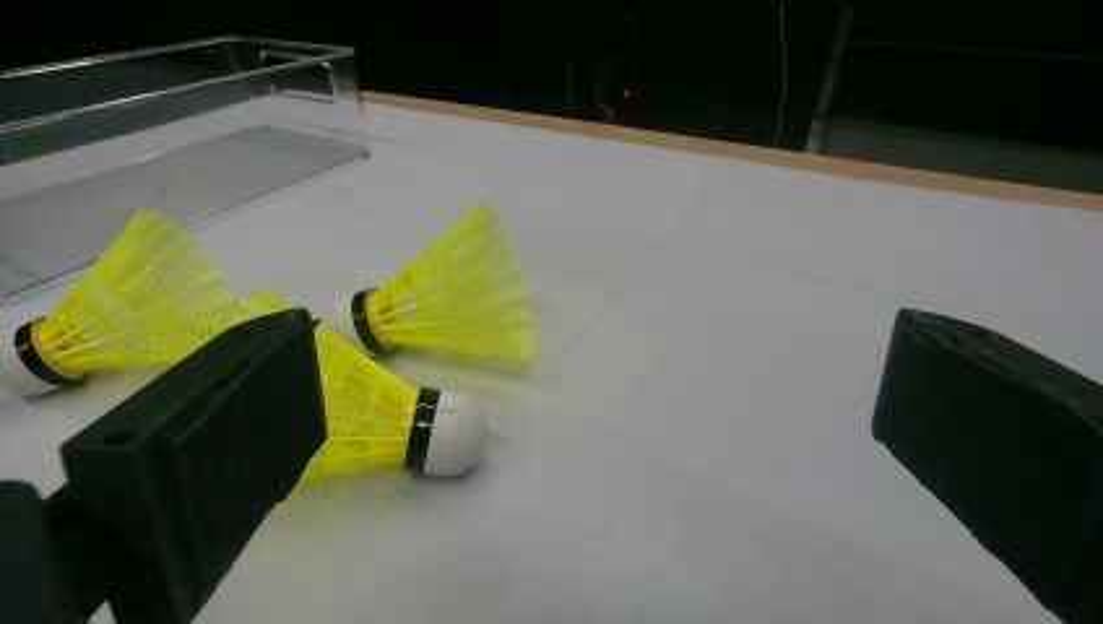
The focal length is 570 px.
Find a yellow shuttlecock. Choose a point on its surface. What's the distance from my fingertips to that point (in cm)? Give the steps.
Where the fingertips would meet: pixel (595, 344), depth ≈ 11.2 cm
Yellow shuttlecock: pixel (146, 305), depth ≈ 20.2 cm
Forward = object depth − fingertip depth = 20.2 − 11.2 = 9.0 cm
Right of the fingertips ≈ -15.4 cm
Down from the fingertips ≈ -0.9 cm
Total distance = √(forward² + right² + down²) = √(9.0² + (-15.4)² + (-0.9)²) = 17.9 cm
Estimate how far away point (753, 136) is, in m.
1.34
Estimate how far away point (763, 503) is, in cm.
17.3
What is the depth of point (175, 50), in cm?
41.6
